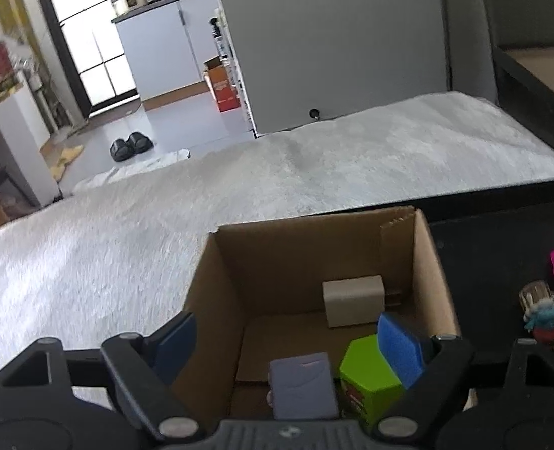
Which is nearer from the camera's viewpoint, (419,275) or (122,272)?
(419,275)

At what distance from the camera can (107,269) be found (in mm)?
424

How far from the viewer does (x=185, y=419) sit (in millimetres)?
62

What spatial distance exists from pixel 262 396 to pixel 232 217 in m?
0.25

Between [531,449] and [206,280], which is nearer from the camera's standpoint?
[531,449]

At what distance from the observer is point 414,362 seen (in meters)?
0.10

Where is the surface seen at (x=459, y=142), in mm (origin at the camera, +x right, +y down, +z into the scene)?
(237, -108, 439)

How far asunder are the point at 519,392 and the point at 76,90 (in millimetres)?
3220

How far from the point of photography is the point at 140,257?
42.8cm

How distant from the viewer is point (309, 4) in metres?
1.20

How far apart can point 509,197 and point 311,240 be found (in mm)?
224

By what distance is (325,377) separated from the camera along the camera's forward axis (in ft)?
0.67

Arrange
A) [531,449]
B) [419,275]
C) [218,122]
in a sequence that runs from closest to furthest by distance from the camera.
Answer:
[531,449], [419,275], [218,122]

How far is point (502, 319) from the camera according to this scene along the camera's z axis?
0.24 meters

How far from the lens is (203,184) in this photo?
0.53 metres

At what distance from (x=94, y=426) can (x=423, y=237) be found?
20.5cm

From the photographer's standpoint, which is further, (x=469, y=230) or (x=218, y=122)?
(x=218, y=122)

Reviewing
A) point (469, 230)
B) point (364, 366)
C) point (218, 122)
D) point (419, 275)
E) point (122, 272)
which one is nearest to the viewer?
point (364, 366)

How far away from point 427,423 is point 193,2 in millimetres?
2500

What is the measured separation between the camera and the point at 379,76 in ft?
4.58

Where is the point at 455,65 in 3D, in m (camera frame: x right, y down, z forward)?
(0.741, -0.669, 1.337)

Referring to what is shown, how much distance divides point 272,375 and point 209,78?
1914 mm

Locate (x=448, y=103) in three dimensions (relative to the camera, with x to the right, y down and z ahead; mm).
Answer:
(272, -195, 530)
